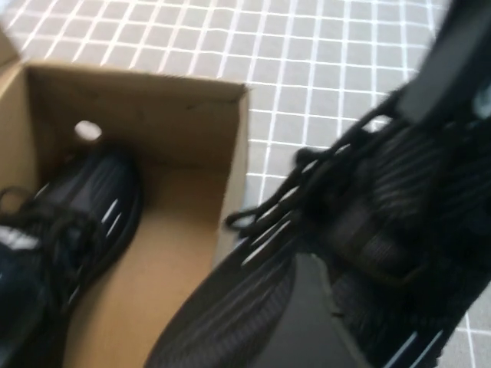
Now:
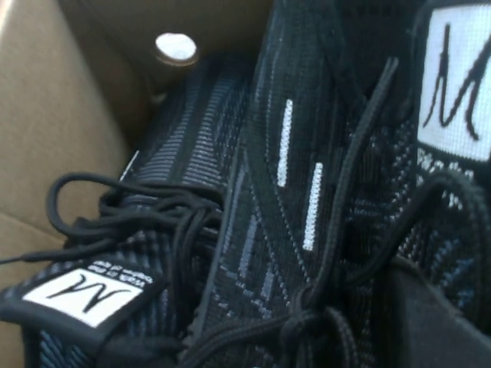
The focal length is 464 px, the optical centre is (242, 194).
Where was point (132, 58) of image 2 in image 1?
[58, 130]
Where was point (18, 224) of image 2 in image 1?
out of view
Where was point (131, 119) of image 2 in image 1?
[47, 164]
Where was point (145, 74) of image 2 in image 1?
[64, 141]
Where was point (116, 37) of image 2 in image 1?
[52, 117]
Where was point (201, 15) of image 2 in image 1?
[105, 121]
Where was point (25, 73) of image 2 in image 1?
out of view
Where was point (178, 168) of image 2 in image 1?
[68, 198]
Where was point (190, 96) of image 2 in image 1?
[87, 161]
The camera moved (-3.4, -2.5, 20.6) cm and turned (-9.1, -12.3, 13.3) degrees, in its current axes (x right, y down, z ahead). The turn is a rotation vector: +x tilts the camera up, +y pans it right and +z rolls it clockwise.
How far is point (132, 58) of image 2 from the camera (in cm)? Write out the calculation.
Same point in image 1: (58, 130)
Lens distortion: small
With the camera's turn undone = (58, 130) rotated by (9.1, 12.3, -13.3) degrees = (144, 91)
Parallax in y = 91 − 58 = 33 px
Pixels from centre = 91 − 194 = -103 px
Depth = (focal length × move down − pixels from centre × move ahead) ÷ parallax = (464 × (-2.5) − (-103) × 20.6) ÷ 33 = (-1160 − (-2121.8)) ÷ 33 = 961.8 ÷ 33 = 29.1 cm
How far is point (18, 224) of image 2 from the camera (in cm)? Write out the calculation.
Same point in image 1: out of view, so can't triangulate
Depth ≈ 20.3 cm
